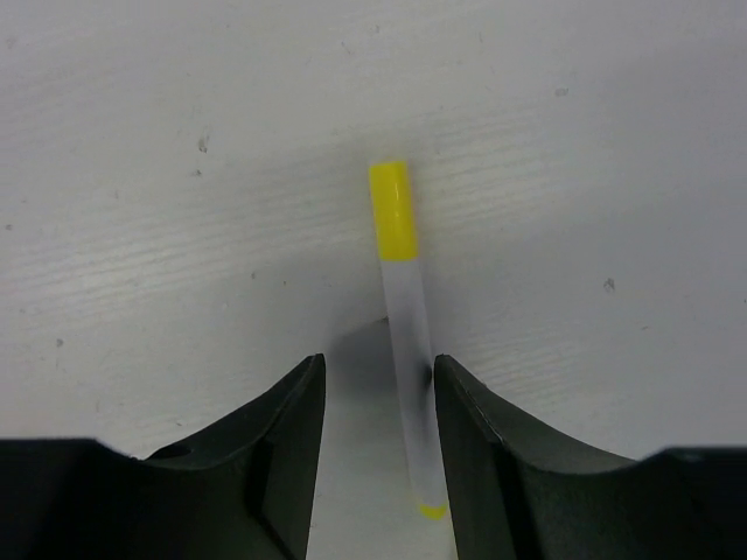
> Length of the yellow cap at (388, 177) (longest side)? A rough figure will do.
3 cm
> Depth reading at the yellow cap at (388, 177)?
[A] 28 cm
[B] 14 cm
B
